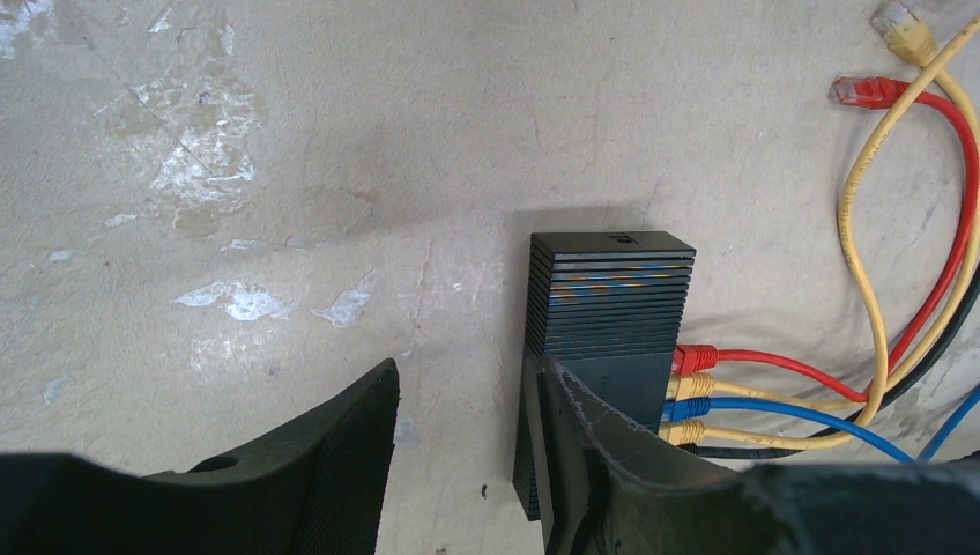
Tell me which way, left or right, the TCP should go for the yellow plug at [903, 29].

The answer is right.

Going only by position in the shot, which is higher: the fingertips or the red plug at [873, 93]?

The red plug at [873, 93] is higher in the shot.

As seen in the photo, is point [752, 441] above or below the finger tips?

Point [752, 441] appears below the finger tips in the photo.

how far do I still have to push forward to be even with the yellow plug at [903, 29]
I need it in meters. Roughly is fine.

Around 0.17 m to go.

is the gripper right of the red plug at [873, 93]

no

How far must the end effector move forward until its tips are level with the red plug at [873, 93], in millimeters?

Still 150 mm.

